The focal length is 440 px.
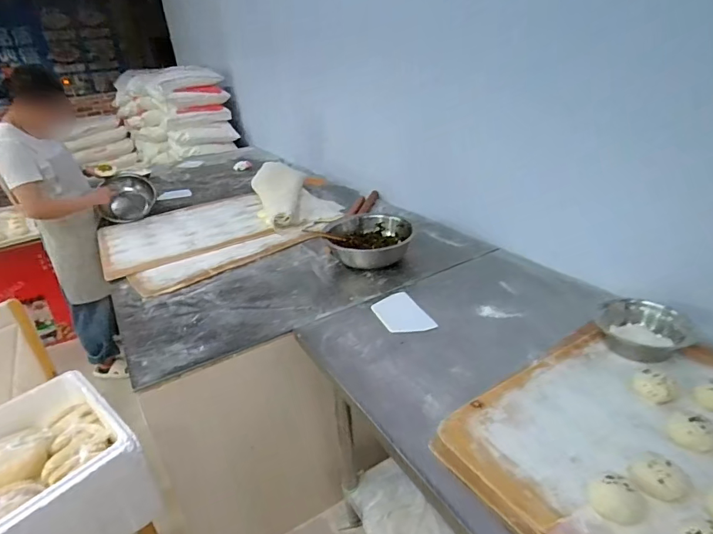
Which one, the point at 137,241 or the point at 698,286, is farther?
the point at 137,241

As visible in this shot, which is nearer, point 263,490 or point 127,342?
point 127,342

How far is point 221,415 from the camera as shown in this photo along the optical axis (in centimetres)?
137.9

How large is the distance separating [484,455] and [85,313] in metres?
2.067

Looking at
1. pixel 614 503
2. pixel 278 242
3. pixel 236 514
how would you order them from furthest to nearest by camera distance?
pixel 278 242 > pixel 236 514 > pixel 614 503

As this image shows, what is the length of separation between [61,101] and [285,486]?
1923 mm

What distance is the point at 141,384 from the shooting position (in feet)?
3.325

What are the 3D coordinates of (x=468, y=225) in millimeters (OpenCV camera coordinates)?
(474, -179, 1894)

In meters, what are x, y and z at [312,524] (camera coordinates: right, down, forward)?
(-0.150, 0.870, 1.472)

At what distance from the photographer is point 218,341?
117.6 centimetres

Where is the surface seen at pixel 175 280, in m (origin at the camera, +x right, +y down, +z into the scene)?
(-0.623, 0.046, 1.474)

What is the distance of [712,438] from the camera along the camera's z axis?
74.3cm

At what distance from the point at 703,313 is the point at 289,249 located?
1.245 meters

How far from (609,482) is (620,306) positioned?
21.20 inches

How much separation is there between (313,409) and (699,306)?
1.094 metres

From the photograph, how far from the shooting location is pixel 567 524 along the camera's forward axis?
2.169ft

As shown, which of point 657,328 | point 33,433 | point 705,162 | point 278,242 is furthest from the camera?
point 278,242

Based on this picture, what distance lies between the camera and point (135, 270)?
155.9cm

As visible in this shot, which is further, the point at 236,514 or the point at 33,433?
the point at 236,514

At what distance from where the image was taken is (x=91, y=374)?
2265mm

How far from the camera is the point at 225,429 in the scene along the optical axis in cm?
139.3

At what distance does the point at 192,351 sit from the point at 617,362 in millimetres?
1008

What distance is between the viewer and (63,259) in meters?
1.979
